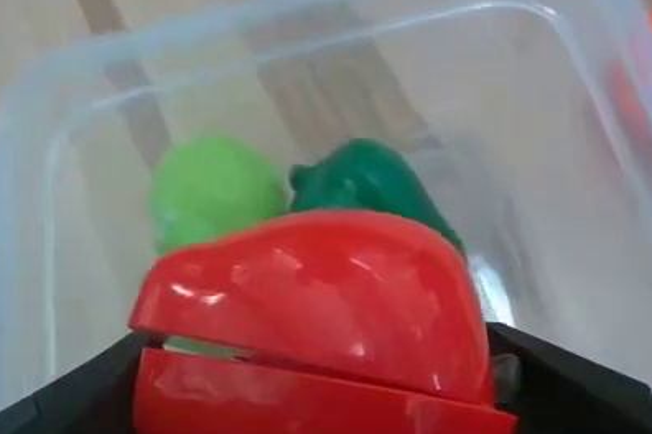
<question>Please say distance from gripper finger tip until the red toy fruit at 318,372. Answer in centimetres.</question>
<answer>Close to 3.3 cm.</answer>
